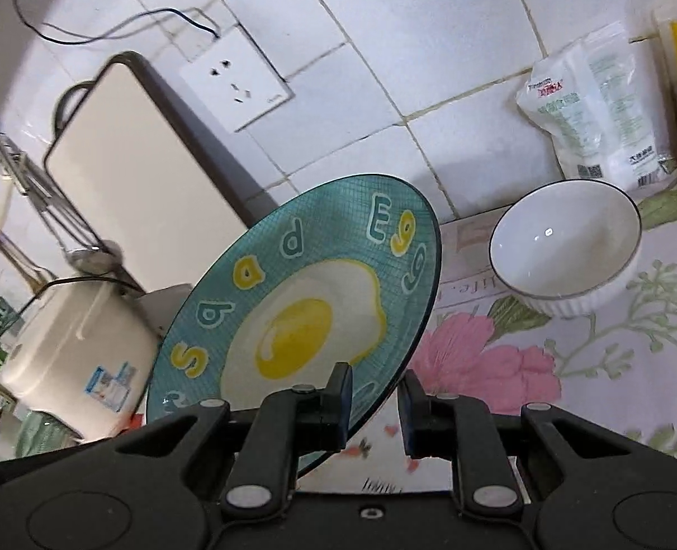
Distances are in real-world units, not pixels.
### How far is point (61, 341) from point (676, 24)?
77.1 centimeters

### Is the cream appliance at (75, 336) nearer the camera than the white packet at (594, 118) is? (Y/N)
N

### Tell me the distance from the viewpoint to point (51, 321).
50.0 centimeters

